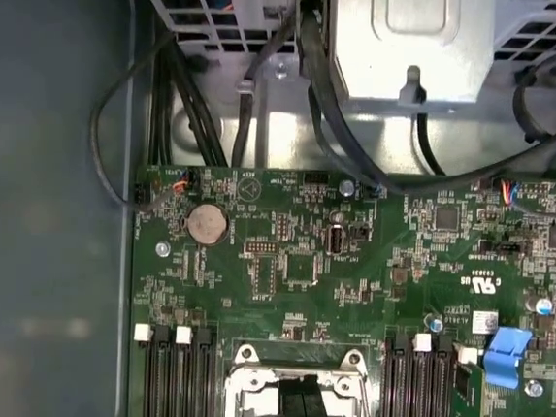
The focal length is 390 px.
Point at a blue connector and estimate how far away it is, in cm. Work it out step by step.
Pixel: (506, 348)
Edge pixels: (497, 385), (512, 328)
Size in the image = sqrt((512 - 497)^2 + (385 - 328)^2) = 59 px
Physical size ≈ 3.0 cm
Depth = focal length * physical size / size in the image = 390 * 3.0 / 59 = 19.8 cm
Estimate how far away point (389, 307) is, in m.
0.198
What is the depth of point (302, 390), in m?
0.139
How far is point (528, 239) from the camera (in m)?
0.195
